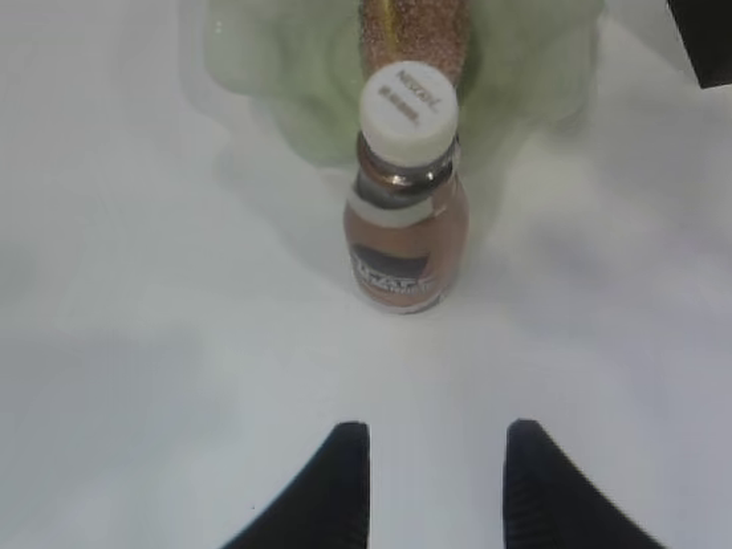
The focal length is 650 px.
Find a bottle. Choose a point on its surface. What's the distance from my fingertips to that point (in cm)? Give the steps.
Where the fingertips would meet: pixel (437, 468), depth ≈ 12.0 cm
Bottle: pixel (407, 206), depth ≈ 25.0 cm
Ahead = object depth - fingertip depth = 25.0 - 12.0 = 13.0 cm
Right of the fingertips ≈ -0.9 cm
Down from the fingertips ≈ -6.7 cm
Total distance = sqrt(ahead^2 + right^2 + down^2) = sqrt(13.0^2 + (-0.9)^2 + (-6.7)^2) = 14.7 cm
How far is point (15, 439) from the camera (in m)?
0.337
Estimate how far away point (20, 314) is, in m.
0.357
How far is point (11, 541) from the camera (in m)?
0.323
